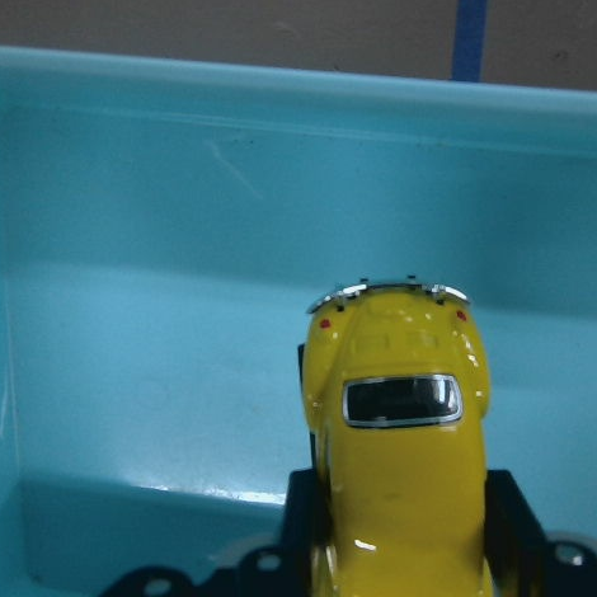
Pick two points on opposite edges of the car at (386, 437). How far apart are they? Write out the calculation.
Real size ≈ 4.1 cm
Edges: (312, 438), (483, 437)
Size in pixels = √((483 - 312)² + (438 - 437)²) = 171 px
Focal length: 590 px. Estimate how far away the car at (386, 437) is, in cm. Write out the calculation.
Distance from the camera = focal length · real size / size in pixels = 590 · 4.1 / 171 = 14.1 cm
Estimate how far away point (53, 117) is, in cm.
22.2
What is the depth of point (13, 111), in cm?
22.3
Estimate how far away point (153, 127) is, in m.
0.219
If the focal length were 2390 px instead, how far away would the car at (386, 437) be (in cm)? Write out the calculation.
Distance from the camera = focal length · real size / size in pixels = 2390 · 4.1 / 171 = 57.3 cm
